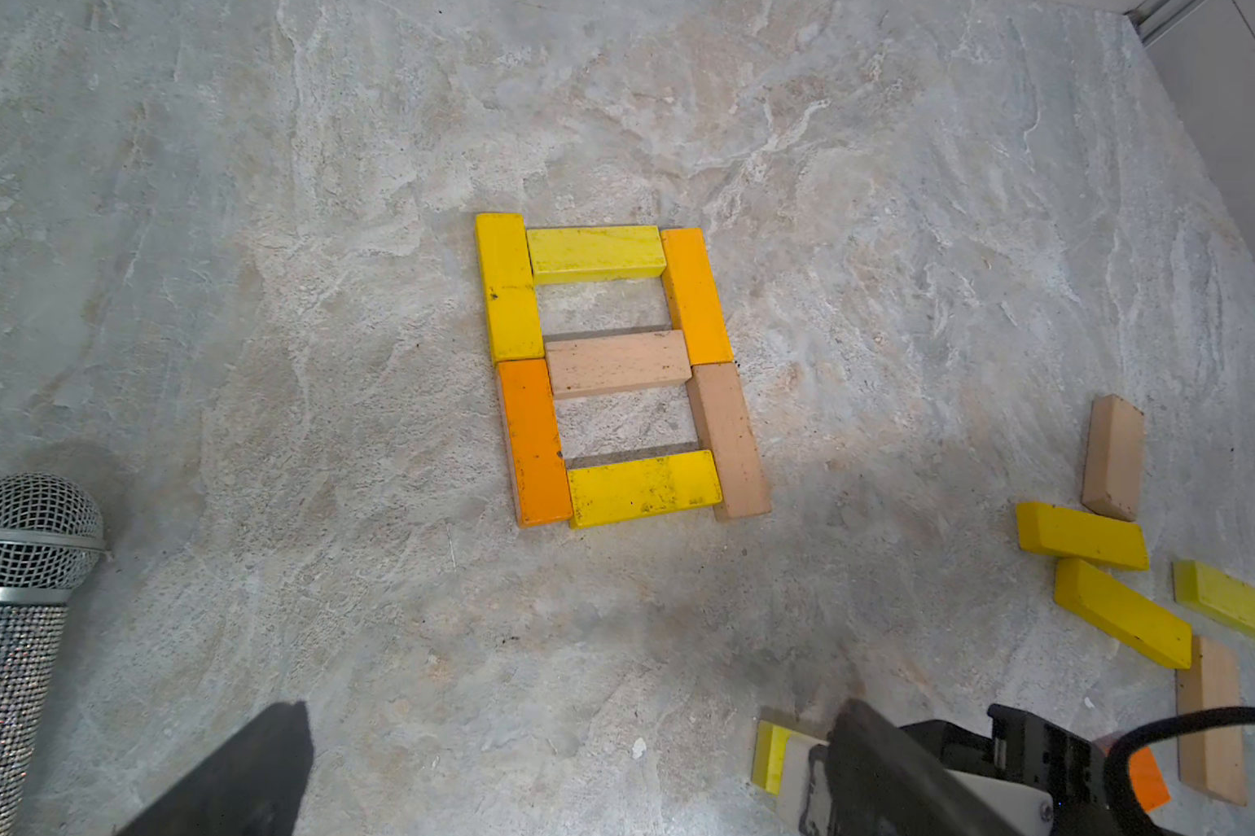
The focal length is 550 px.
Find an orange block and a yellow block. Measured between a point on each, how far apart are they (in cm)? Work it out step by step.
Orange block: pixel (538, 475), depth ≈ 29.3 cm
Yellow block: pixel (1092, 594), depth ≈ 35.0 cm
Gap in the image plane ≈ 36.2 cm
Depth gap = 35.0 - 29.3 = 5.7 cm
Distance = √(gap in the image plane² + depth gap²) = √(36.2² + 5.7²) = 36.6 cm
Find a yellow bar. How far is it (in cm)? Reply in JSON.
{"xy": [636, 489], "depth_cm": 30.2}
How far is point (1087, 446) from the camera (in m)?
0.40
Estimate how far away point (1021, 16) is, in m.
0.55
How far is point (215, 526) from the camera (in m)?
0.26
